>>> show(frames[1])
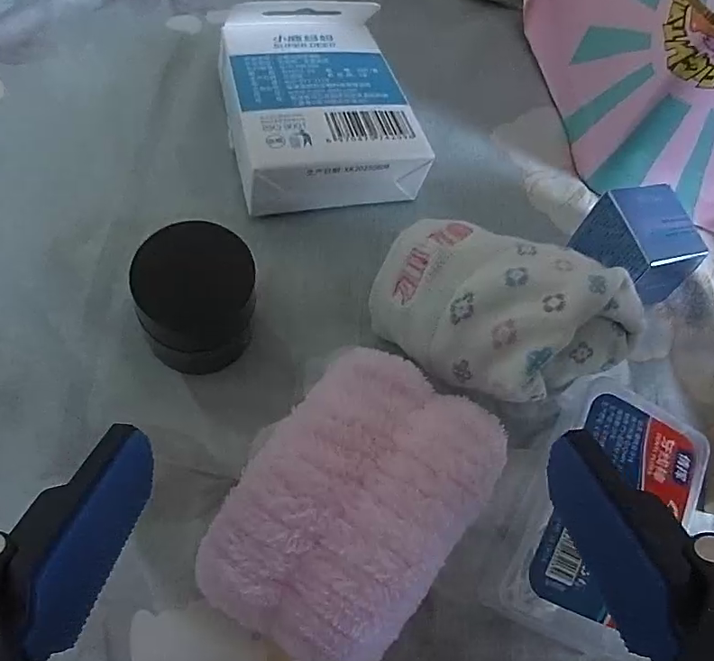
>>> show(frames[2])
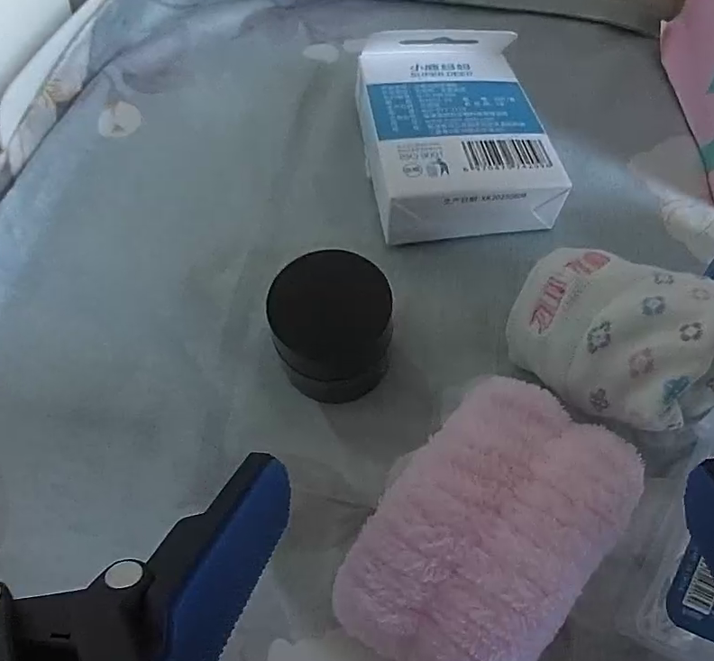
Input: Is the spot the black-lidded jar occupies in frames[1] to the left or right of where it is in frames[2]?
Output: Left
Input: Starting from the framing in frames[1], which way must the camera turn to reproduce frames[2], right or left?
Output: Left
